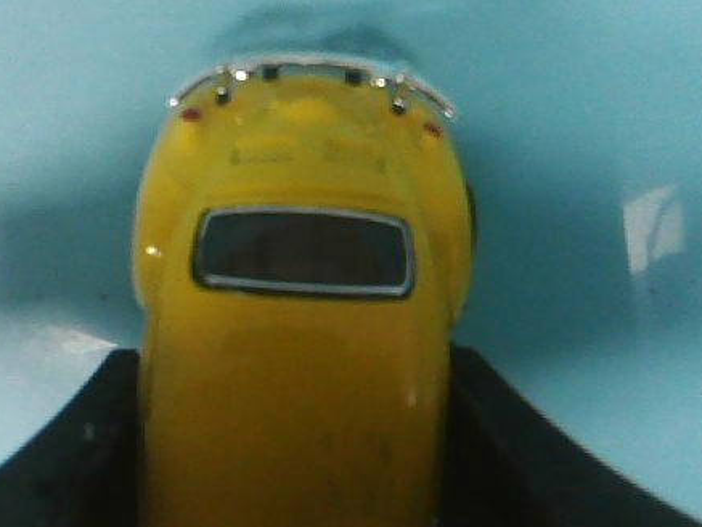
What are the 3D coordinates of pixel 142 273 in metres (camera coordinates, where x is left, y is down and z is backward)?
(0.027, 0.001, -0.101)

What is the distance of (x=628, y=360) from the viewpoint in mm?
147

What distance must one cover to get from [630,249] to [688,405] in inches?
1.24

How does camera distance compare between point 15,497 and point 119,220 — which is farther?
point 119,220

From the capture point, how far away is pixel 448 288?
0.105 m

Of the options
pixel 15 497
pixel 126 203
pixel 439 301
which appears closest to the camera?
pixel 15 497

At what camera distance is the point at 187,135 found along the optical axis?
10.3cm

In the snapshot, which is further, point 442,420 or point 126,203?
point 126,203

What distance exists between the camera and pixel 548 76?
134mm

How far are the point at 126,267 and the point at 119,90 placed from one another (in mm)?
30

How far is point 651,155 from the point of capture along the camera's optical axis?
139 millimetres

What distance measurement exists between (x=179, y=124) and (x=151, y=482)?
4.9cm

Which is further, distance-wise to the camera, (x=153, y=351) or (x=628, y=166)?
(x=628, y=166)

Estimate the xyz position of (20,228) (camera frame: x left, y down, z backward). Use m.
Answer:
(0.056, -0.006, -0.131)

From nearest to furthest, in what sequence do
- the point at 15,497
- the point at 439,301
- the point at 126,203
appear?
the point at 15,497
the point at 439,301
the point at 126,203

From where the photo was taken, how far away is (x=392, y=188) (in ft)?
0.310

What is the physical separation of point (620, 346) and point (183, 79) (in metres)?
0.089

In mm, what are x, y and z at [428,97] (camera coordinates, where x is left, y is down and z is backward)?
(-13, -27, -131)

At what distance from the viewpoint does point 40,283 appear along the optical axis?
0.134 m

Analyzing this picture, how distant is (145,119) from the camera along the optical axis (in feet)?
0.423

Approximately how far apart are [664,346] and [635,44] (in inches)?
2.09

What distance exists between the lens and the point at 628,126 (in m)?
0.137

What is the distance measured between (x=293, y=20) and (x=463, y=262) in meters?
0.050
